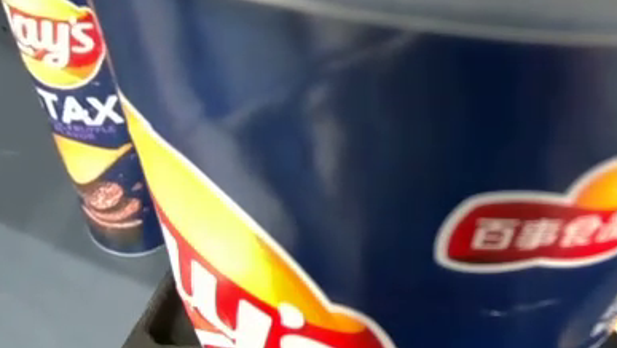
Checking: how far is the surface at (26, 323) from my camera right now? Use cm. Depth: 31.6 centimetres.
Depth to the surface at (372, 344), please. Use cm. The depth is 5.7 centimetres.
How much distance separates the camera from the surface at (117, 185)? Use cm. I'd estimate 30.8 centimetres.
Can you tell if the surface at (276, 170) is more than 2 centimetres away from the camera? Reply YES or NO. YES
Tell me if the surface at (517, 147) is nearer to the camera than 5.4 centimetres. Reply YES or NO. YES
